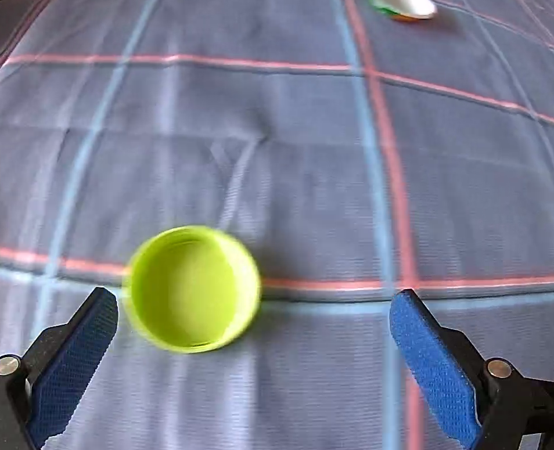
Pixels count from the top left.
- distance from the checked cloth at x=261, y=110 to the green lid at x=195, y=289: 11.3 centimetres.
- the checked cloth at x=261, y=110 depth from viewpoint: 20.5 centimetres.
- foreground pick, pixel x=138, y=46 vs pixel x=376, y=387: Pixel x=376, y=387.
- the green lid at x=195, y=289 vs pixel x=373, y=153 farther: Pixel x=373, y=153.
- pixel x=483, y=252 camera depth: 17.8 centimetres.
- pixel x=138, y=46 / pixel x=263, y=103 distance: 10.7 centimetres.
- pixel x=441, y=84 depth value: 23.7 centimetres.
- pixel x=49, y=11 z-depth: 23.2 centimetres.
